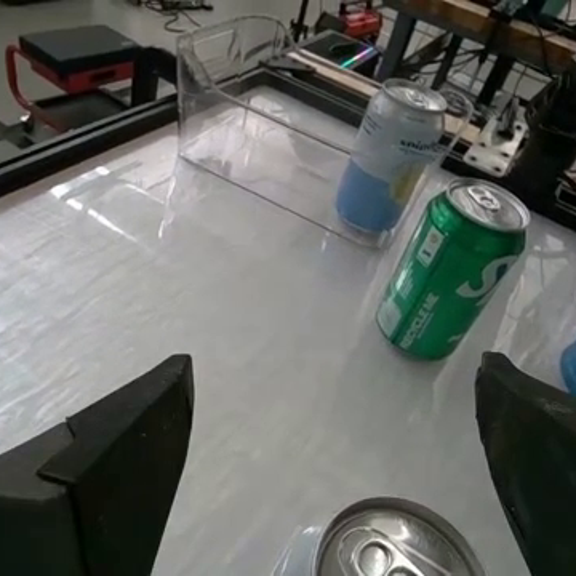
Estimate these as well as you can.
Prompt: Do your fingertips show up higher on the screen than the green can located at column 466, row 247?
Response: No.

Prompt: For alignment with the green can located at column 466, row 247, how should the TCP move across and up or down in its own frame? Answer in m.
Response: The gripper should go 0.095 m to the right and 0.025 m down.

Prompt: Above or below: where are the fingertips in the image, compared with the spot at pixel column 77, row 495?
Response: The fingertips appear above the spot at pixel column 77, row 495 in the image.

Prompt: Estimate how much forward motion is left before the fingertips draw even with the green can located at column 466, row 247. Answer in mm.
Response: The green can located at column 466, row 247 is 205 mm ahead.

